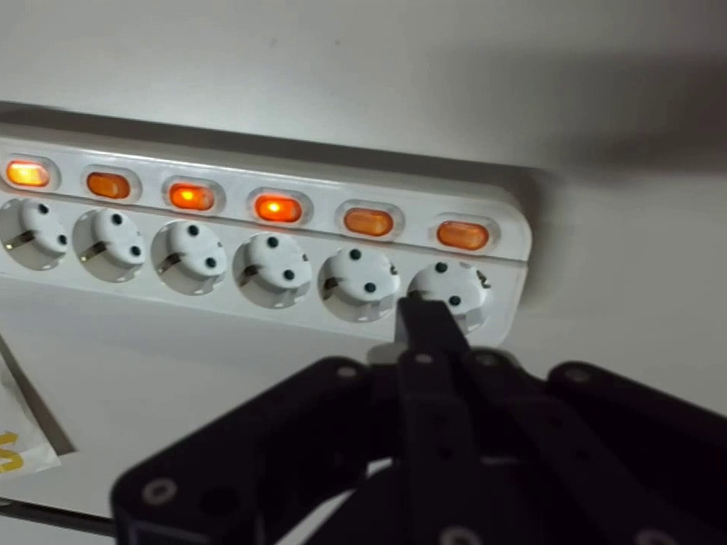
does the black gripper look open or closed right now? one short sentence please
the gripper looks closed, with its fingers together.
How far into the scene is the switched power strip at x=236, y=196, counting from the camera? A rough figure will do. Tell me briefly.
The switched power strip at x=236, y=196 sits about 256 mm away.
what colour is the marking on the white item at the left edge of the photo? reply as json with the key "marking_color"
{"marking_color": "yellow"}
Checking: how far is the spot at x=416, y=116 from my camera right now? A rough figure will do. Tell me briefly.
Looks like 262 mm.
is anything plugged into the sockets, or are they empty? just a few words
empty, nothing plugged in
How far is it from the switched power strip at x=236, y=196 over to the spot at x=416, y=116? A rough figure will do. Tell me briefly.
Approximately 92 mm.
